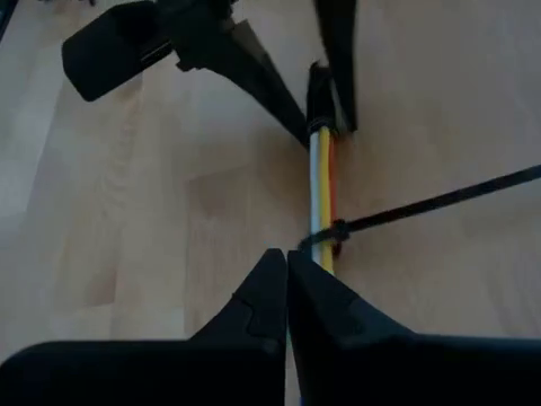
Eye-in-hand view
Is it pixel (344, 312) or pixel (353, 208) that's closer to the camera?

Between pixel (344, 312) and pixel (353, 208), the lens is nearest to pixel (344, 312).

Pixel (275, 257) or the cinched ziptie seen at (446, 202): which one is nearer the camera?

Pixel (275, 257) and the cinched ziptie seen at (446, 202) differ in depth, and the closer of them is pixel (275, 257).

Tell me how far into the scene pixel (207, 82) sits, measured from the camera.

From where the picture was taken, pixel (207, 82) is about 9.9 inches away.

What's the range from the camera to pixel (422, 284)?

As far as I can tell, pixel (422, 284) is 6.1 inches from the camera.

What's the range from the camera to pixel (512, 331)?

Pixel (512, 331) is at a depth of 5.5 inches.

At what distance from the camera does pixel (56, 144) appear?

Measured from the camera, pixel (56, 144) is 10.6 inches away.

